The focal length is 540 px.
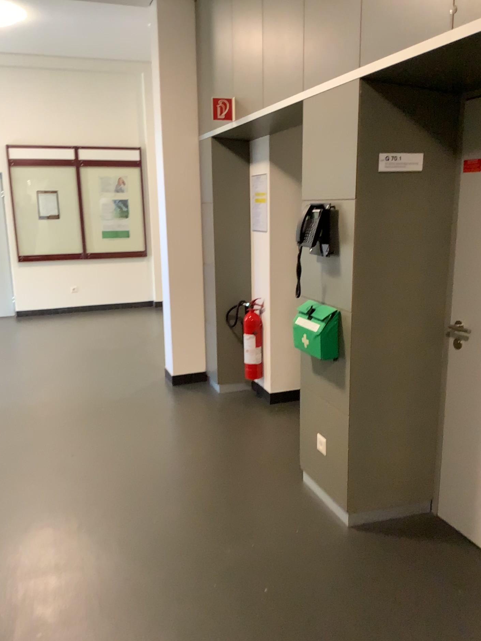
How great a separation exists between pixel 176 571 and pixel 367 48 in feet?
7.68

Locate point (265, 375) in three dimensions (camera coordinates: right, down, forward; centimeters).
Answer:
(20, 44, 437)

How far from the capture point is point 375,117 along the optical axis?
2.30m

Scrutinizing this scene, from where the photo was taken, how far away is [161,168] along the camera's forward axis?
14.7ft

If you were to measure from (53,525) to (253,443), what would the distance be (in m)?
1.40

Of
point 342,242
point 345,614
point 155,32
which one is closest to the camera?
point 345,614

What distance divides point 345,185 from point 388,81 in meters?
0.46

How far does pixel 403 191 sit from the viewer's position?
2.41m

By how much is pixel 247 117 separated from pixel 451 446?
7.21ft

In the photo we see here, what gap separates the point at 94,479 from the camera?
3214 millimetres

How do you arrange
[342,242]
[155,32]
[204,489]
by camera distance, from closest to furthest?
[342,242] < [204,489] < [155,32]

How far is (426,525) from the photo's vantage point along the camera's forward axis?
2718 mm

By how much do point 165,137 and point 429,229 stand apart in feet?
8.67

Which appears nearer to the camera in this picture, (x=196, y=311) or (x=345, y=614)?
(x=345, y=614)

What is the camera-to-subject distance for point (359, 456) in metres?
2.62

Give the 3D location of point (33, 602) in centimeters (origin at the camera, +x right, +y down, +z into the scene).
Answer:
(-85, 115, 223)

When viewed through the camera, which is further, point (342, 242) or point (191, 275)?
point (191, 275)

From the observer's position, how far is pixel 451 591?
2262 mm

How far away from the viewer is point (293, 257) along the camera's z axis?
396cm

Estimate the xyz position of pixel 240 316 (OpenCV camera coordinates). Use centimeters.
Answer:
(0, -3, 434)

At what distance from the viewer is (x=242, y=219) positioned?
4.34 m

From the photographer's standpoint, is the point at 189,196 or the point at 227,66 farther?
the point at 189,196

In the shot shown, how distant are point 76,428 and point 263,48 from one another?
9.28ft
